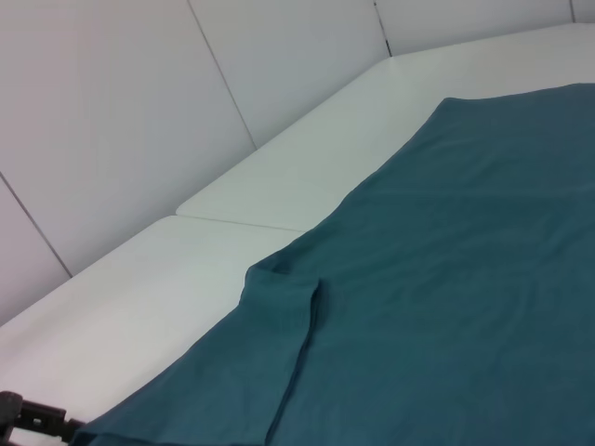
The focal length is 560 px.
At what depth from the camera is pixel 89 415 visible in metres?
0.503

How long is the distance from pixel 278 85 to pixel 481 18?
386 millimetres

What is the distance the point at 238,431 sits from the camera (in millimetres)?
402

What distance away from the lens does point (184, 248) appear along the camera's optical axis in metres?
0.752

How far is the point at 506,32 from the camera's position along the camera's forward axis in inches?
39.65

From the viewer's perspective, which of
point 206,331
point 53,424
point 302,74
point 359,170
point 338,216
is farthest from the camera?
point 302,74

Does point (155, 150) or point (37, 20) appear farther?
point (155, 150)

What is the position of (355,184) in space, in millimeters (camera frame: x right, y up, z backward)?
(67, 52, -709)

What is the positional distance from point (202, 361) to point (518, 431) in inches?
10.52

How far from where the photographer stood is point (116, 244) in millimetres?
907

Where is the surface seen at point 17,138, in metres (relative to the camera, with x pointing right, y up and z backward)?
(-0.399, 0.122, -0.797)

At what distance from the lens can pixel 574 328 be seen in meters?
0.366

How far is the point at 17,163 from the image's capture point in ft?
2.630

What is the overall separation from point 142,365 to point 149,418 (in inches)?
4.01

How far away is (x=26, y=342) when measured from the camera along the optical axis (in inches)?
27.27

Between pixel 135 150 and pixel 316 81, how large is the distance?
1.322ft

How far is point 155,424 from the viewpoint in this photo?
0.437 metres

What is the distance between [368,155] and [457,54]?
1.242ft

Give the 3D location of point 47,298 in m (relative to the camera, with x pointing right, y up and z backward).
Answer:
(-0.354, -0.102, -0.793)

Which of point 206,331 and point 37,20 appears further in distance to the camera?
point 37,20

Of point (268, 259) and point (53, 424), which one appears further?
point (268, 259)

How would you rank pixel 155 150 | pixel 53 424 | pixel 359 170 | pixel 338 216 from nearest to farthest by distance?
pixel 53 424
pixel 338 216
pixel 359 170
pixel 155 150

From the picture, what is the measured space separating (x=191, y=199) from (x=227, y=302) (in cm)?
38.4
